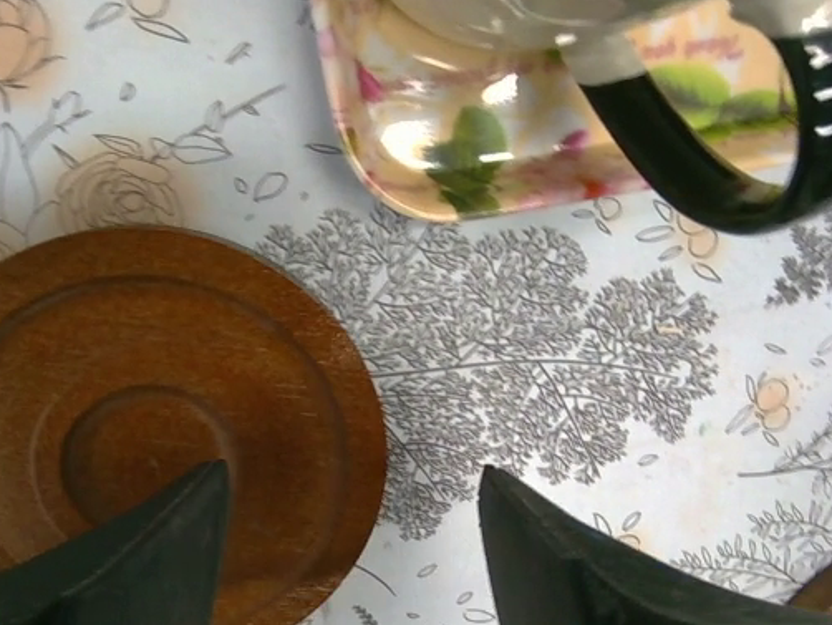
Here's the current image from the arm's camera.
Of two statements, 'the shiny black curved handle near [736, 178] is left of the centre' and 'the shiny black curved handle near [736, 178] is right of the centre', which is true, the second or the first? The second
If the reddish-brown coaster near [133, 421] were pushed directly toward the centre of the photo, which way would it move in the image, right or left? Right
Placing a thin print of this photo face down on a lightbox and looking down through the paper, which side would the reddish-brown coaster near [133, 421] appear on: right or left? Right
